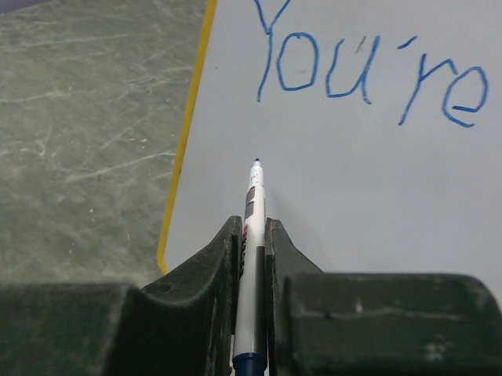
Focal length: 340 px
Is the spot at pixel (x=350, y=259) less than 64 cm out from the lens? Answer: yes
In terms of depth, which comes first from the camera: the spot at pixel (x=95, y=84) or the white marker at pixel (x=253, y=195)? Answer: The white marker at pixel (x=253, y=195) is closer to the camera.
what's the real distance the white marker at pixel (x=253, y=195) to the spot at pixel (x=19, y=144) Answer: approx 33 cm
